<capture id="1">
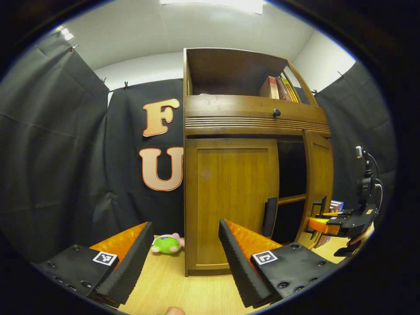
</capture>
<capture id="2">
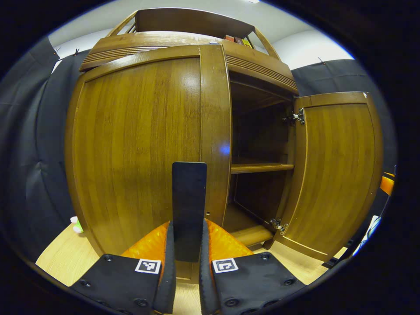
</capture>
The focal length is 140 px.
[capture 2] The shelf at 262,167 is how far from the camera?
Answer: Approximately 31.4 cm
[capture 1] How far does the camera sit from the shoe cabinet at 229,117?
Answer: Approximately 39.6 cm
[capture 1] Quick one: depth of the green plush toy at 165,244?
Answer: Approximately 55.5 cm
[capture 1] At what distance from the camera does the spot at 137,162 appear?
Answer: Approximately 89.4 cm
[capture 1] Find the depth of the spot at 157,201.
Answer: Approximately 88.5 cm
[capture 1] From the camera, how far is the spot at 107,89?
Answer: Approximately 86.6 cm
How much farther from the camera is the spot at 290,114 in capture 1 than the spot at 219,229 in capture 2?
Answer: 29.7 cm
